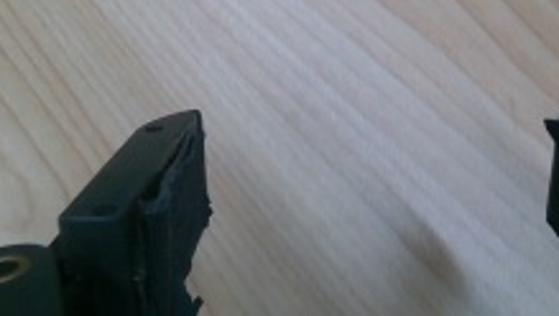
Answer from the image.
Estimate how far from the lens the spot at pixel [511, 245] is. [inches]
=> 5.1
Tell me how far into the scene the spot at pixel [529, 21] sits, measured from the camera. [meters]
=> 0.150
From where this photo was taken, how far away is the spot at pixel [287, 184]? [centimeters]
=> 13.0
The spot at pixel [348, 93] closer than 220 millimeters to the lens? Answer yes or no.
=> yes
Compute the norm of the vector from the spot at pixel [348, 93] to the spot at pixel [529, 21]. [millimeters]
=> 60
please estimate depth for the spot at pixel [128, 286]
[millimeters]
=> 70
